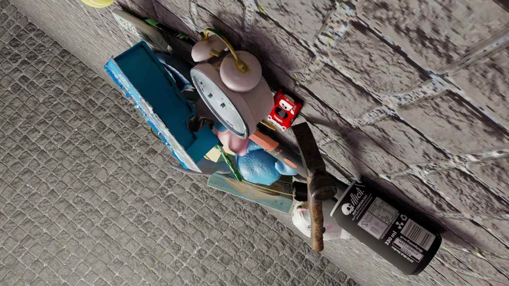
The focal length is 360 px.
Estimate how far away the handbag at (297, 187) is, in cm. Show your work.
Edges: (242, 180), (307, 193)
Real size across the line of sight ~ 14.5 cm
Apparent size = sqrt((307 - 242)**2 + (193 - 180)**2) = 66 px
Distance = focal length * real size / apparent size = 360 * 14.5 / 66 = 79.1 cm
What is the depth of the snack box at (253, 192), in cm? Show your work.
Edges: (209, 176), (292, 204)
Real size across the line of sight ~ 20.8 cm
Apparent size = sqrt((292 - 209)**2 + (204 - 176)**2) = 88 px
Distance = focal length * real size / apparent size = 360 * 20.8 / 88 = 85.1 cm
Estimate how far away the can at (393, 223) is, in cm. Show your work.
Edges: (342, 194), (431, 259)
Real size across the line of sight ~ 16.7 cm
Apparent size = sqrt((431 - 342)**2 + (259 - 194)**2) = 110 px
Distance = focal length * real size / apparent size = 360 * 16.7 / 110 = 54.7 cm
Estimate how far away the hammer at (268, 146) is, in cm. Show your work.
Edges: (191, 116), (345, 189)
Real size across the line of sight ~ 29.2 cm
Apparent size = sqrt((345 - 191)**2 + (189 - 116)**2) = 170 px
Distance = focal length * real size / apparent size = 360 * 29.2 / 170 = 61.8 cm
